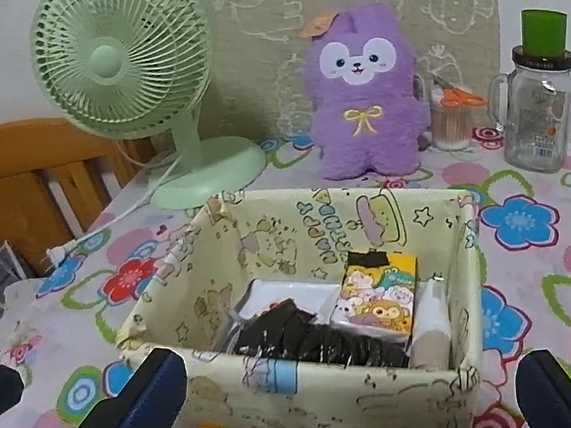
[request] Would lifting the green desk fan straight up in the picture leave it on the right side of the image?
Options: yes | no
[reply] no
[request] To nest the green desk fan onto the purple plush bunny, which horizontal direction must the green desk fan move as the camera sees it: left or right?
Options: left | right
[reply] right
